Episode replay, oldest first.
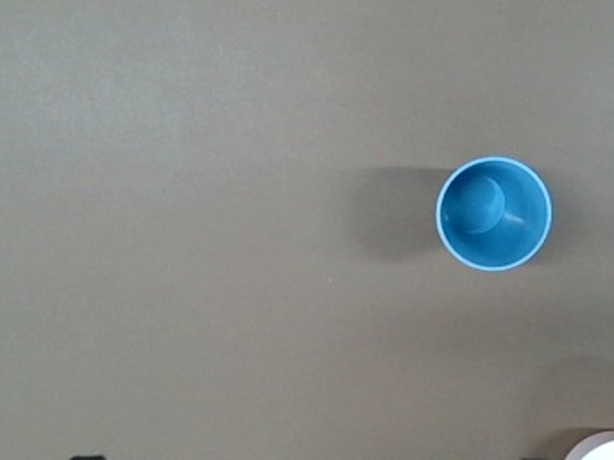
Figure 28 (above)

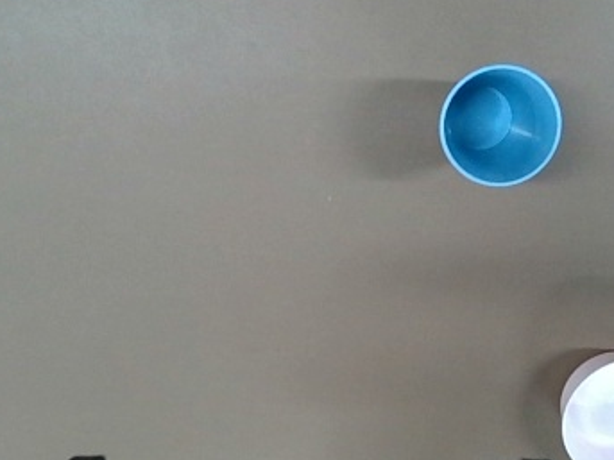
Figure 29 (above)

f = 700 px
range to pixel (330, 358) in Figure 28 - 62.6 cm
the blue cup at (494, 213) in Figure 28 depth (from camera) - 58.6 cm
